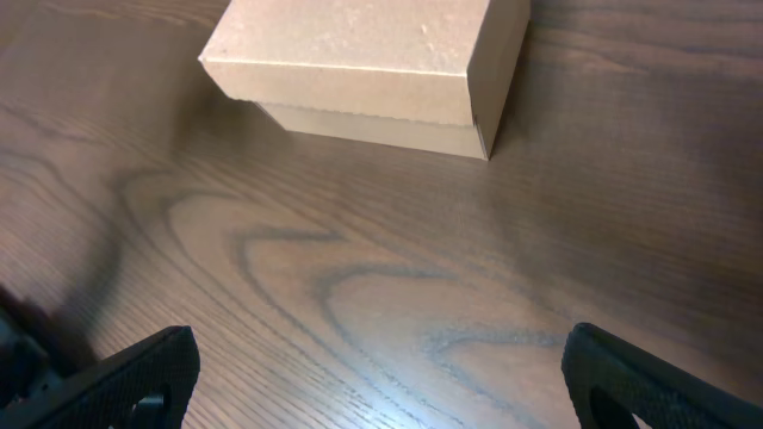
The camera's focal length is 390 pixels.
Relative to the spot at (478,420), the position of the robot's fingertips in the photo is higher.
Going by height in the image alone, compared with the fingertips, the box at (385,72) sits higher.
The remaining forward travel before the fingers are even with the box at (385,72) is 5.9 in.
